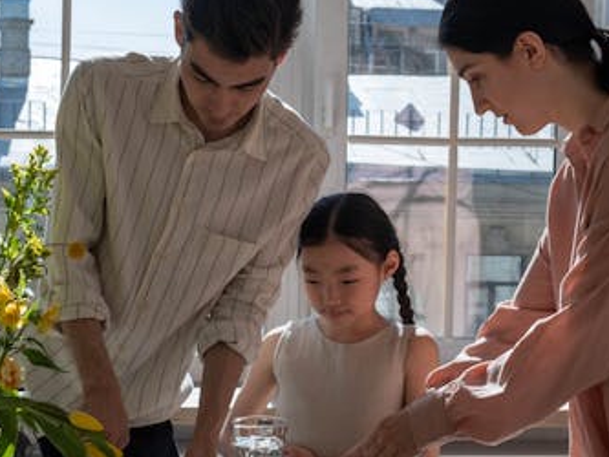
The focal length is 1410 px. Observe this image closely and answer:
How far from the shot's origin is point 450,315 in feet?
10.8

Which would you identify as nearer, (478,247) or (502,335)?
(502,335)

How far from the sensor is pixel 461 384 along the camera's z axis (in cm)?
180

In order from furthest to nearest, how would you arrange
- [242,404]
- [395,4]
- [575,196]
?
[395,4] > [242,404] > [575,196]

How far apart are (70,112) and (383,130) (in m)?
1.34

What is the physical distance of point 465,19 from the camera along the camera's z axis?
1826mm

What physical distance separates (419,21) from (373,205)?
771 millimetres

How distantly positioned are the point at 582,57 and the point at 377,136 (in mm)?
1443

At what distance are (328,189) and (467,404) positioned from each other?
4.95ft

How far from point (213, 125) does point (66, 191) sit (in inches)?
9.1

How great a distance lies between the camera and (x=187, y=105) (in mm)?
2095

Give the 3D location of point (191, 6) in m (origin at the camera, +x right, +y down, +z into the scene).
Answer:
(-0.15, -0.30, 1.89)

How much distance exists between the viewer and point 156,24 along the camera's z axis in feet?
10.7

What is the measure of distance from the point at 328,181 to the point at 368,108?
0.66ft

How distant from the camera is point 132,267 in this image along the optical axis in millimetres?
2091

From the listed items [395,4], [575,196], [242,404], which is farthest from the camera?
[395,4]

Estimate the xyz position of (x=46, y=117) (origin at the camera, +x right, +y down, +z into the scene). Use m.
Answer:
(-0.60, -0.26, 3.27)

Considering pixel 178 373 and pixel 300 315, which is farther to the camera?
pixel 300 315

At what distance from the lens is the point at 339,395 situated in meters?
2.58

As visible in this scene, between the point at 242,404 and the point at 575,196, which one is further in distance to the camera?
the point at 242,404

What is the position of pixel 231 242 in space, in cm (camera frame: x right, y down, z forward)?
(-11, 2, 210)

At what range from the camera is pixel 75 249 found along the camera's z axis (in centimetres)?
157

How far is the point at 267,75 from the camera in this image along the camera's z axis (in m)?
1.92
